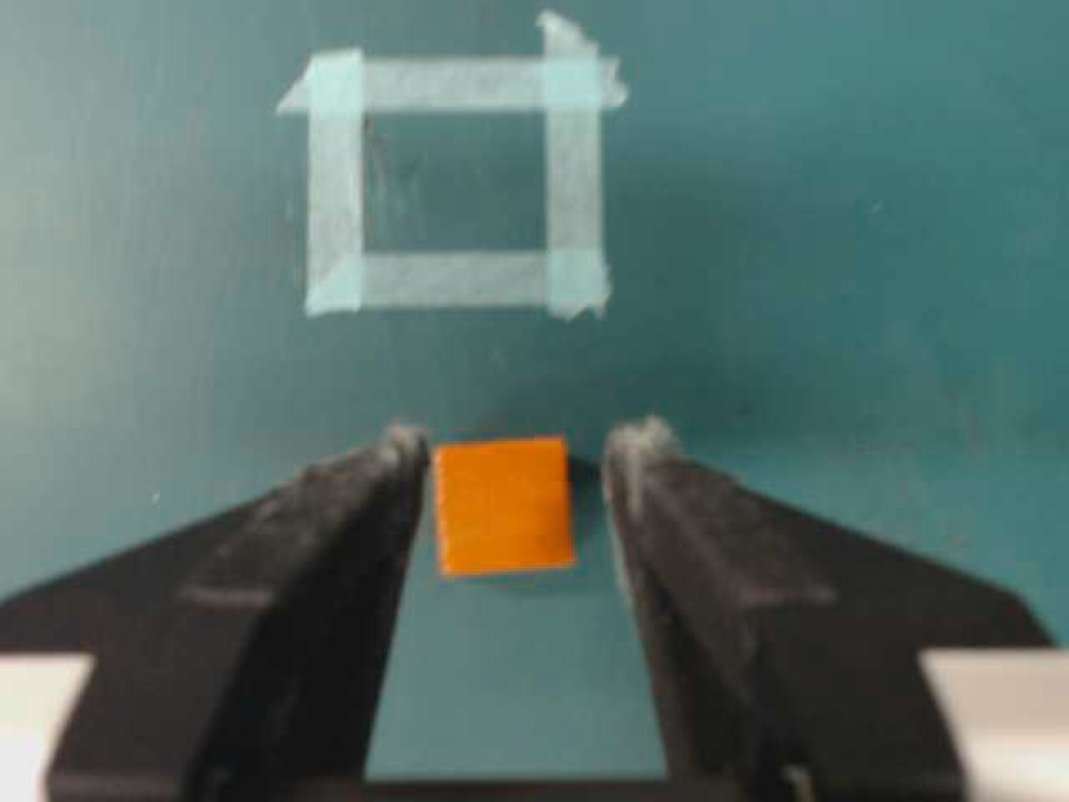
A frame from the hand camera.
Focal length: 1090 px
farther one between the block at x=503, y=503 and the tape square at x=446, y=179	the tape square
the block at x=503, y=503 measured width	2.4cm
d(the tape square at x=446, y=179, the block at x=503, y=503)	8.4cm
